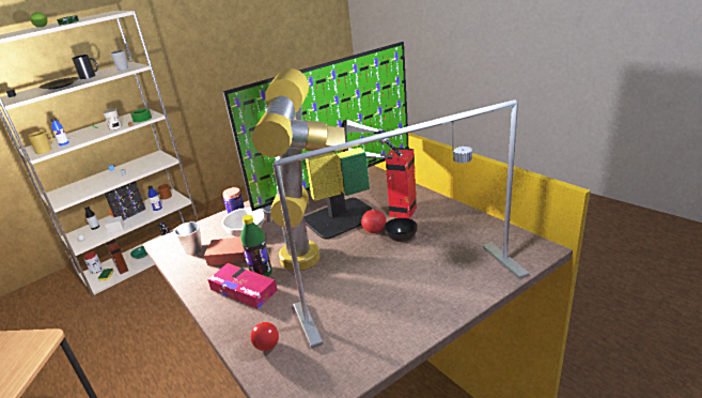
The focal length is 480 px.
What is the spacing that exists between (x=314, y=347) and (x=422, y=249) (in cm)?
46.0

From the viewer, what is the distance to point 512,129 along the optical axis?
1136 mm

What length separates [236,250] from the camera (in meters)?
1.423

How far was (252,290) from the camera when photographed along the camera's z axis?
4.098 feet

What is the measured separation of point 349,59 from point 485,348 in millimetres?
1142

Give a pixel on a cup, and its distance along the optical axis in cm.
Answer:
[189,241], 146.6 cm

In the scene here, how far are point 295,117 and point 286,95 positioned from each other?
0.066 meters

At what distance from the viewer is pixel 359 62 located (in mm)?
1424

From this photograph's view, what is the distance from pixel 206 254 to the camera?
142.4 centimetres

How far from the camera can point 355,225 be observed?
153.7cm

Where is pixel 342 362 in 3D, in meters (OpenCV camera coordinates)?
(-0.019, 0.361, 1.059)

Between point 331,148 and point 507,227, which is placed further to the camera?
point 507,227

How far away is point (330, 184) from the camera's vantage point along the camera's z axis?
40.43 inches

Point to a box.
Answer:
[401,183]

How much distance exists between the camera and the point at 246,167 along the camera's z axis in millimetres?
1341

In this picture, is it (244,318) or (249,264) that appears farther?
(249,264)

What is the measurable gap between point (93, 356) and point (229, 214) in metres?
1.421

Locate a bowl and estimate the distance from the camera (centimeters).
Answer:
(237, 223), 161.2 centimeters

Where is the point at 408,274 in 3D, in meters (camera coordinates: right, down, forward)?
(0.154, 0.203, 1.309)

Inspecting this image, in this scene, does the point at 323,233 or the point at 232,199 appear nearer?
the point at 323,233
